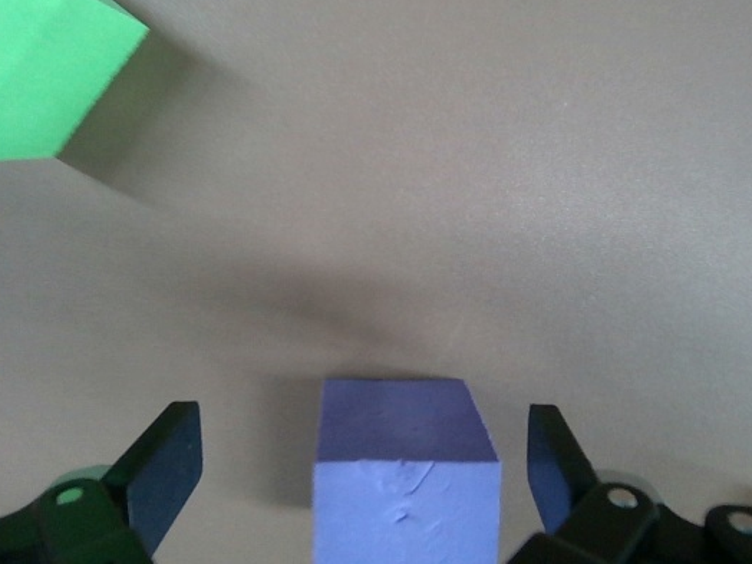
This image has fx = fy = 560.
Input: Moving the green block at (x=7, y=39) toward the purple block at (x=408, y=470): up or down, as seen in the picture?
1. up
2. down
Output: 2.
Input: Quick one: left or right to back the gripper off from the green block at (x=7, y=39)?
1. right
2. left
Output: 1.
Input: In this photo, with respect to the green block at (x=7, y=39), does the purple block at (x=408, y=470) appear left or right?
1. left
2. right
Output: 2.
